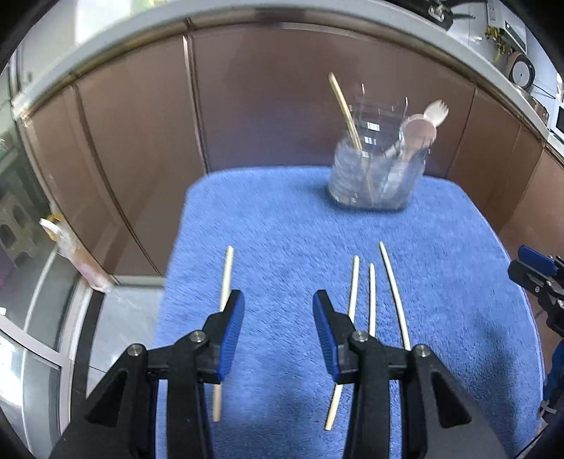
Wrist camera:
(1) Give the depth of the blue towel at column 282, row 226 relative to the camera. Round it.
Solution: Around 11 inches.
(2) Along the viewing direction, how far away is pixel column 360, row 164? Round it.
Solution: Around 10 inches.
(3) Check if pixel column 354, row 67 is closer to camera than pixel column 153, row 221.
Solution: Yes.
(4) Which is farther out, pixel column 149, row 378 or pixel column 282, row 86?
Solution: Pixel column 282, row 86.
